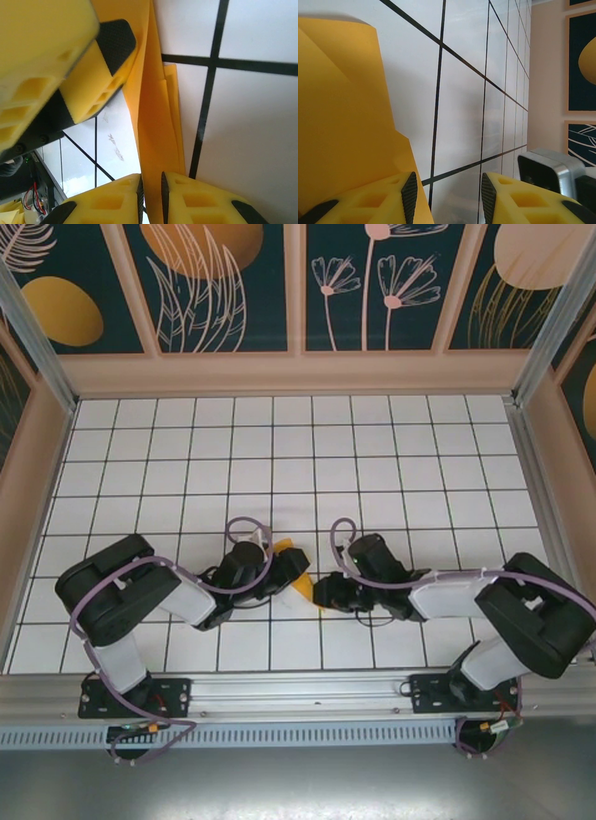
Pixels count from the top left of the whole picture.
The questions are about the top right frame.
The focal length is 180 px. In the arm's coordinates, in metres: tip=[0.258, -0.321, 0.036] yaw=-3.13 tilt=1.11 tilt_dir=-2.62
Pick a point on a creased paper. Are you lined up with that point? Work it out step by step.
Creased paper: pixel (344, 116)
Going straight down, the gripper lands at: (412, 172)
Gap right in the image ≈ -0.040 m
Gap up in the image ≈ 0.033 m
Image right, in the arm's axes = (cos(yaw), sin(yaw)) = (cos(-3.13), sin(-3.13)) = (-1.000, -0.012)
Image up, in the arm's axes = (-sin(yaw), cos(yaw)) = (0.012, -1.000)
Move = gap right × image right + gap up × image up = -0.040 × (-1.000, -0.012) + 0.033 × (0.012, -1.000) = (0.040, -0.033) m
Goal = tip + move = (0.258, -0.321) + (0.040, -0.033) = (0.298, -0.354) m
Length of the move = √(0.040² + (-0.033)²) = 0.052 m
Lined up (within 0.02 m)? 0.052 ≥ 0.02, so no
